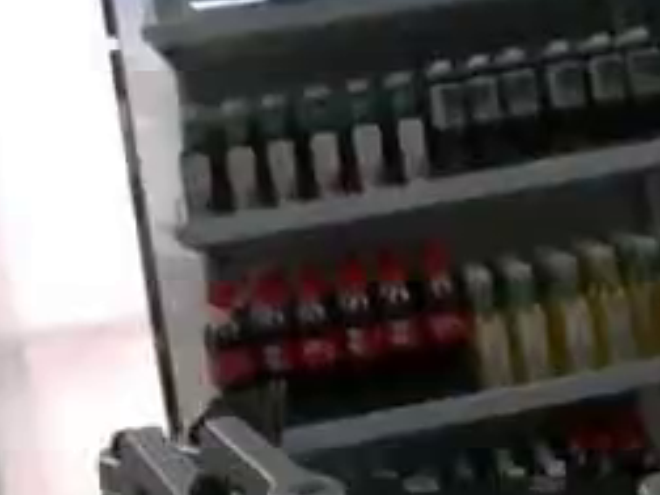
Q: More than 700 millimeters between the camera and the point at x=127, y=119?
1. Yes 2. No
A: 1
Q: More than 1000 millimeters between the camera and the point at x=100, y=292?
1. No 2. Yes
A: 2
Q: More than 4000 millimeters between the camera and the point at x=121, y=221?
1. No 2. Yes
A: 1
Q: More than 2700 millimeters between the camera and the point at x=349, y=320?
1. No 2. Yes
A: 1
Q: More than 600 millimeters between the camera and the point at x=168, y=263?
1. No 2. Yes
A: 2
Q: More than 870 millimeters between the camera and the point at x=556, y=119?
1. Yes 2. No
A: 1
